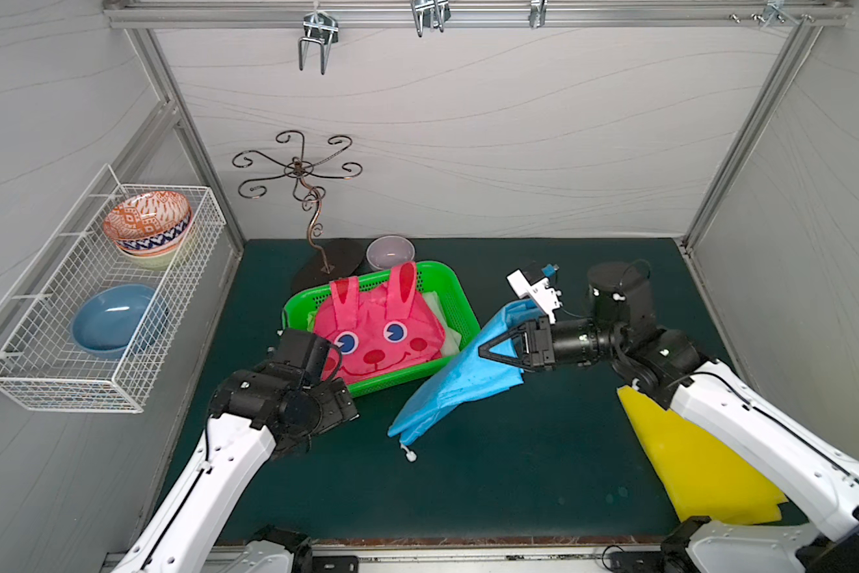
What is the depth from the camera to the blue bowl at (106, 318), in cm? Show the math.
Actual size ≈ 9.9 cm
Edges: (90, 352), (122, 283)
Size in pixels = √((122 − 90)² + (352 − 283)²) = 76 px
Focal length ≈ 480 px
Distance = focal length × actual size ÷ size in pixels = 480 × 9.9 ÷ 76 = 62.5 cm
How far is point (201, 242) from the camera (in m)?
0.753
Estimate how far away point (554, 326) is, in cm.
62.1
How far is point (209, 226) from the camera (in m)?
0.777
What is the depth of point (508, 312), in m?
0.687
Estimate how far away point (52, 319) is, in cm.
64.0
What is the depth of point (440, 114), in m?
0.992
